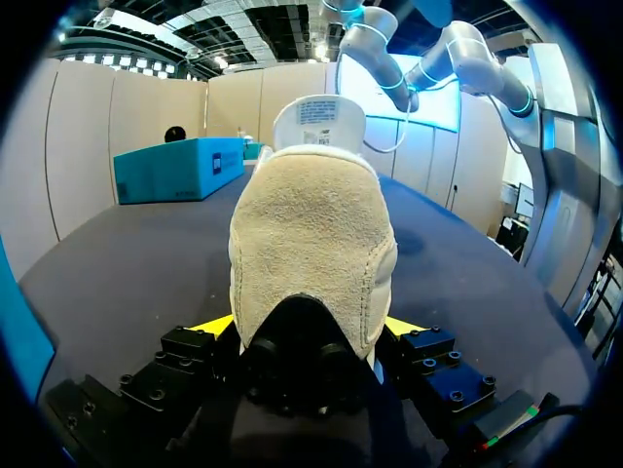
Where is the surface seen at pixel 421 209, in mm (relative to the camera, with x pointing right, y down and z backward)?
(281, -75, -461)

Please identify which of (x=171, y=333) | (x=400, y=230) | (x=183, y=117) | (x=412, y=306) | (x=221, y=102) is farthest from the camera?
(x=221, y=102)

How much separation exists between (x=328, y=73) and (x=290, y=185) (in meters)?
2.437

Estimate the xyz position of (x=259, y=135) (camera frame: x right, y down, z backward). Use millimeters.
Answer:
(-609, -1262, -2229)

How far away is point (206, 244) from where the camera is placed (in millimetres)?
244

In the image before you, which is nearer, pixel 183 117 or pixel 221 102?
pixel 183 117

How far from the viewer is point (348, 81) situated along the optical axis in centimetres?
140.3

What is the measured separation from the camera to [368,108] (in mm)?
1446

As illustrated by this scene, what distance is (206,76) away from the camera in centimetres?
265.7

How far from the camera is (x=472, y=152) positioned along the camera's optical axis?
5.531 ft

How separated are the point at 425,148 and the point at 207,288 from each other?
230.9cm

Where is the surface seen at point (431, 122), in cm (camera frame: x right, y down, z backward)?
(97.7, -93.1, -123.8)

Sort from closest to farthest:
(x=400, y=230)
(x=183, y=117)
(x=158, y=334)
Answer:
1. (x=158, y=334)
2. (x=400, y=230)
3. (x=183, y=117)

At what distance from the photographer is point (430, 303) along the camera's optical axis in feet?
0.549

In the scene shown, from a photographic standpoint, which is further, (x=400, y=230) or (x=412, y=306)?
(x=400, y=230)

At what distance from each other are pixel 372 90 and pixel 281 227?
1.879m

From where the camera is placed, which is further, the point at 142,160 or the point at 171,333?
the point at 142,160

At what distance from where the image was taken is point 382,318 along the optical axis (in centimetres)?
7.4

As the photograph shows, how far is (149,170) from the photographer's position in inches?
14.07

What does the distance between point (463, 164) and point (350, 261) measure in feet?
8.623

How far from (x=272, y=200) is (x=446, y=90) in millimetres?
1901

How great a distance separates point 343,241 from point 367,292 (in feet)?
0.065

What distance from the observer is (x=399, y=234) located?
12.19 inches
